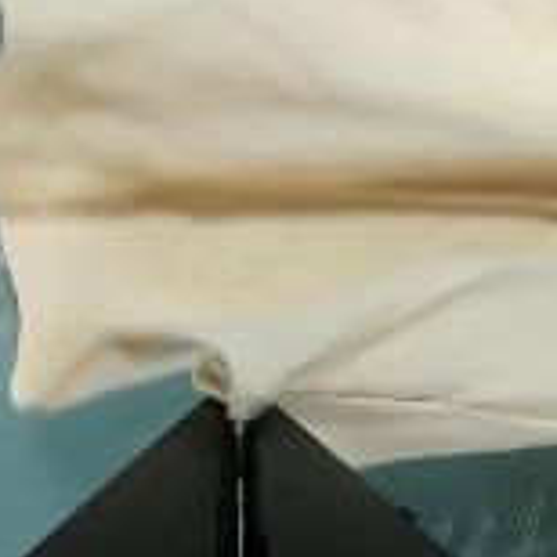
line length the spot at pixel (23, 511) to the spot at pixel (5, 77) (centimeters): 14
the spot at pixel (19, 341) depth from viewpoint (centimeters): 28
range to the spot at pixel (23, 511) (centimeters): 29
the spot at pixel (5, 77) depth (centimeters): 28
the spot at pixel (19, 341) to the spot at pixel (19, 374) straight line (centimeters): 1
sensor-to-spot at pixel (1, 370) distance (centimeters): 28
